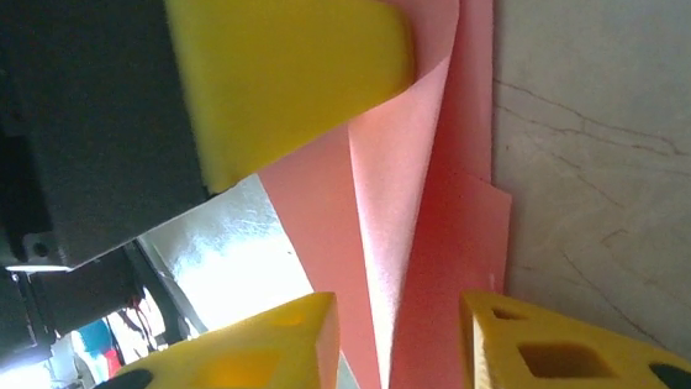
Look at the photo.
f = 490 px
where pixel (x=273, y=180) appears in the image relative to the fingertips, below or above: Above.
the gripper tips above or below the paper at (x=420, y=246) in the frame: Below.
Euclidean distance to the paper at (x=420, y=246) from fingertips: 2cm.
